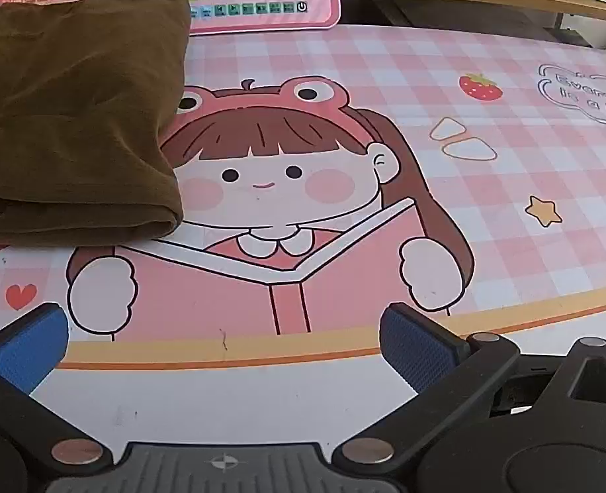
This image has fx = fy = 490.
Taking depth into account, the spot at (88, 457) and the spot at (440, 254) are 22.2 centimetres apart.
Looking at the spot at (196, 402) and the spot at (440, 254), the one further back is the spot at (440, 254).
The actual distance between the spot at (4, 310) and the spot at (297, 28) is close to 33.5 centimetres.
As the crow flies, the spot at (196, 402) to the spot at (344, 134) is 19.5 centimetres.
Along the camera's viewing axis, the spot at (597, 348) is 8.2 centimetres out.
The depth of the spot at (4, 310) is 20.6 centimetres.
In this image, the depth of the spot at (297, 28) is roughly 40.8 centimetres.
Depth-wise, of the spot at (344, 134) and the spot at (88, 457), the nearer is the spot at (88, 457).
